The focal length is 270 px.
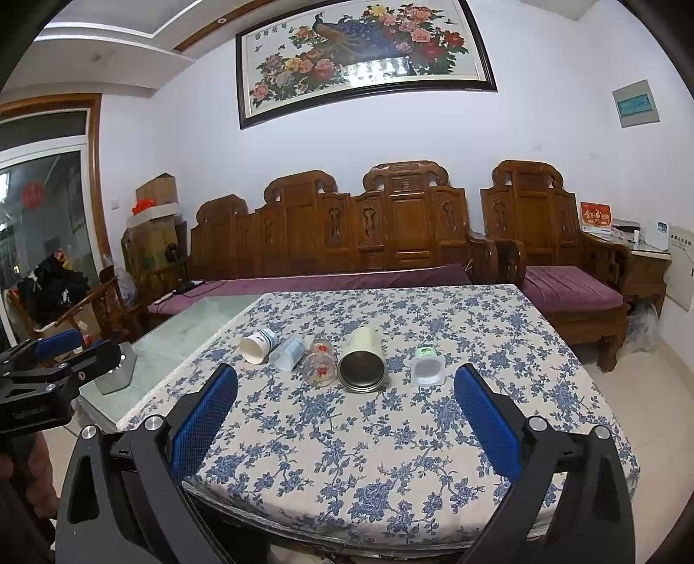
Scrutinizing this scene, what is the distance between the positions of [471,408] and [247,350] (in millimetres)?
596

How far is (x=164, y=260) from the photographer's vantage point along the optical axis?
1.791 meters

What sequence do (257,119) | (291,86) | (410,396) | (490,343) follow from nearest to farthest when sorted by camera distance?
(410,396) → (490,343) → (291,86) → (257,119)

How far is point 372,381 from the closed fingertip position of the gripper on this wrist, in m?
0.383

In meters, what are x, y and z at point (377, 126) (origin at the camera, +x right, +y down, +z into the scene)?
(0.199, -1.042, 1.437)

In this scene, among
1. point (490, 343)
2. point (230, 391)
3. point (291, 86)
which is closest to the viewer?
point (230, 391)

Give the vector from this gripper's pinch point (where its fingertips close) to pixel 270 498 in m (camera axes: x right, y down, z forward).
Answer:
(-0.102, 0.241, 0.143)

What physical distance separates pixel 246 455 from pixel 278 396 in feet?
0.503

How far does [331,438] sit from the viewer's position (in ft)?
1.235

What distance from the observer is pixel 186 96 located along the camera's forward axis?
5.359 feet

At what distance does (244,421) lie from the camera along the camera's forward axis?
418 millimetres

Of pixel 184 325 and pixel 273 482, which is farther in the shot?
pixel 184 325

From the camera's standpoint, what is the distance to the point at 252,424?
0.412m

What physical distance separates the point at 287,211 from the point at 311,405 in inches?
59.62

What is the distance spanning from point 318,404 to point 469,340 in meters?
0.371

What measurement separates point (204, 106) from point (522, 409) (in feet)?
8.748

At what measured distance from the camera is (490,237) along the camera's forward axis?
1403mm

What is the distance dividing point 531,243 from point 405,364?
4.421 ft

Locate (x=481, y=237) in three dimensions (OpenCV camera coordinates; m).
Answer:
(0.654, -0.266, 1.146)

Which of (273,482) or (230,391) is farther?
(273,482)

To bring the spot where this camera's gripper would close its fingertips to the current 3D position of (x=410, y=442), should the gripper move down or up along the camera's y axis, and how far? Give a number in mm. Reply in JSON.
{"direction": "down", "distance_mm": 188}

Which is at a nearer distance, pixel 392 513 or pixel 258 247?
pixel 392 513

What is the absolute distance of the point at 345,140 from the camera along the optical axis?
151.7 centimetres

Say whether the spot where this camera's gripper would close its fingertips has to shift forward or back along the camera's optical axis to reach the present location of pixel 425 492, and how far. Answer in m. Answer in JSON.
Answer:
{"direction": "forward", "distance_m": 0.131}

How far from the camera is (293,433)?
392 millimetres

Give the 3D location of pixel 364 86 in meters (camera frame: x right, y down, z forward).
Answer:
(0.124, -1.329, 1.346)

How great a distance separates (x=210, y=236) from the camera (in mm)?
1934
